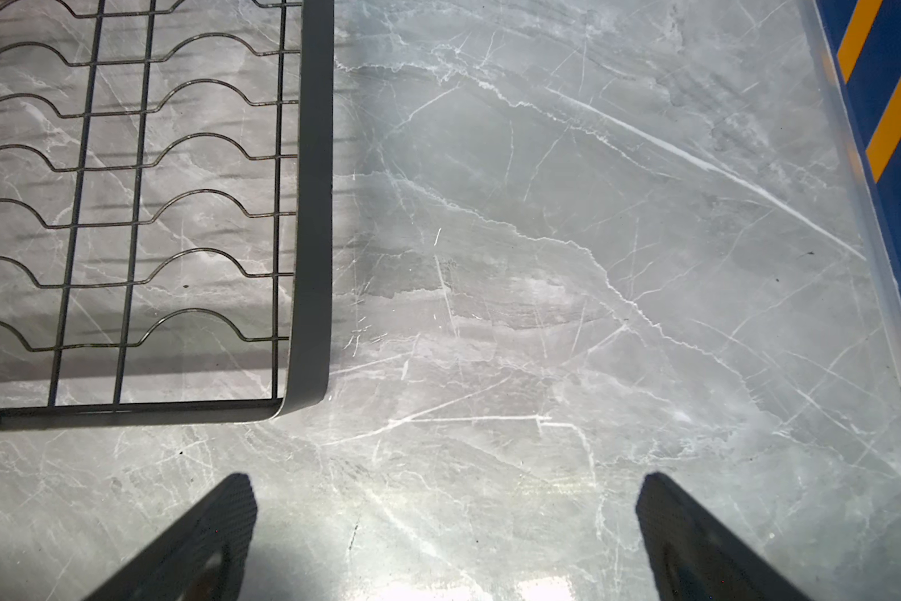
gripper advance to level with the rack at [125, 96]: 227 millimetres
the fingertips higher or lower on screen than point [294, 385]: Lower
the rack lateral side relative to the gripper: Left
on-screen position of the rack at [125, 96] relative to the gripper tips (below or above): Above
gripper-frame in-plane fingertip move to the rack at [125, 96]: Left: 232 millimetres; up: 74 millimetres
